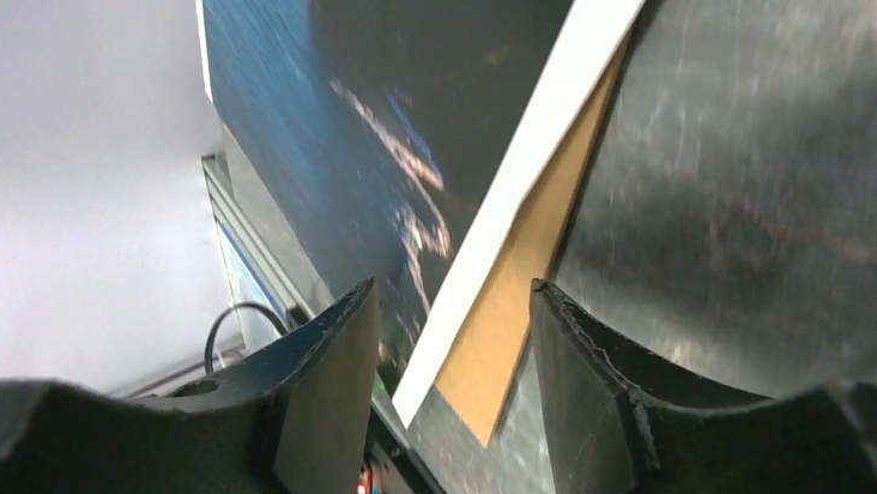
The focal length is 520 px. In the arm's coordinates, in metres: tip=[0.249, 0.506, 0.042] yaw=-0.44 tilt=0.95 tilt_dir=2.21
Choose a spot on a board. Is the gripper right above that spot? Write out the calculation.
Board: pixel (518, 303)
Spot straight below the gripper: (519, 260)
Gap right in the picture ≈ 0.000 m
Gap up in the picture ≈ -0.017 m
Picture right, in the arm's axes = (cos(yaw), sin(yaw)) = (cos(-0.44), sin(-0.44)) = (0.905, -0.426)
Picture up, in the arm's axes = (-sin(yaw), cos(yaw)) = (0.426, 0.905)
Move = gap right × picture right + gap up × picture up = 0.000 × (0.905, -0.426) + (-0.017) × (0.426, 0.905) = (-0.007, -0.015) m
New position = tip + move = (0.249, 0.506) + (-0.007, -0.015) = (0.242, 0.491) m
Distance to move = √((-0.007)² + (-0.015)²) = 0.017 m
Lined up (within 0.02 m)? 0.017 < 0.02, so yes
